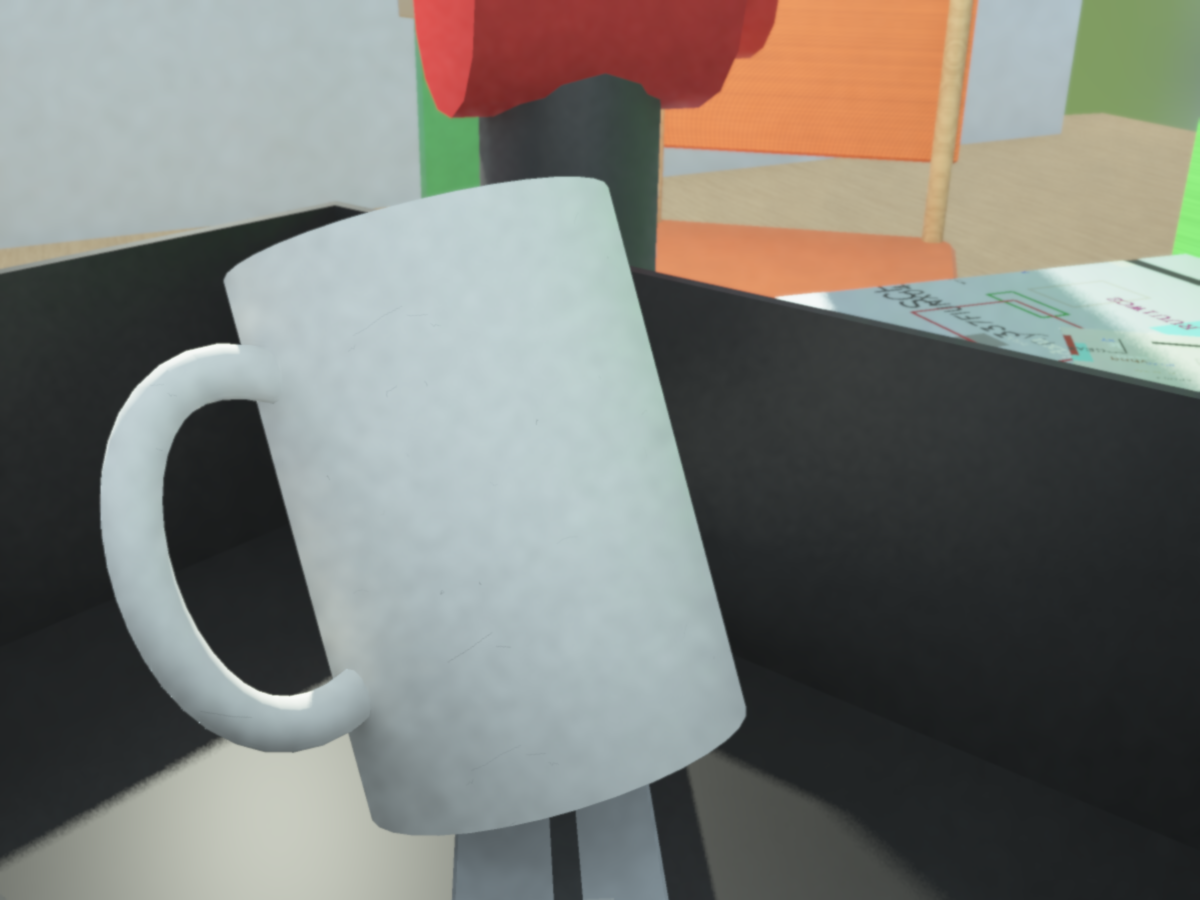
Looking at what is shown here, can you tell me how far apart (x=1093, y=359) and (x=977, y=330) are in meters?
0.070

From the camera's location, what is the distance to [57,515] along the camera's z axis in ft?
1.309

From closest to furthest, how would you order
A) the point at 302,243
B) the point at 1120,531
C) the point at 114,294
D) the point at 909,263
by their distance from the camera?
the point at 302,243
the point at 1120,531
the point at 114,294
the point at 909,263

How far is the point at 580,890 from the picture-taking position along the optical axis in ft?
0.815

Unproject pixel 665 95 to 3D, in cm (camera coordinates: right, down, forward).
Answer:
(2.4, -13.1, 46.3)

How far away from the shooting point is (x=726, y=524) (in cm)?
38.3

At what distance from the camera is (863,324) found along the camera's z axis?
332 mm

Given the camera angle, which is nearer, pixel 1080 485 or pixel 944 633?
pixel 1080 485

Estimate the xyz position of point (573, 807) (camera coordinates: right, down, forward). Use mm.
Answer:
(-5, 63, 220)

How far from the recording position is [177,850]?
0.312 meters

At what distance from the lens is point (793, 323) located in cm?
34.6

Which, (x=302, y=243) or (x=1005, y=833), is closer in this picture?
(x=302, y=243)

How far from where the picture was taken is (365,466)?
0.221 meters

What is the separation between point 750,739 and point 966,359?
0.124m

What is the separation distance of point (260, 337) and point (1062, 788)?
0.243m

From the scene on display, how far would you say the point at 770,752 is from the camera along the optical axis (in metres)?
0.352

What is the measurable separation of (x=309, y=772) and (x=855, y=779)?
0.149 meters
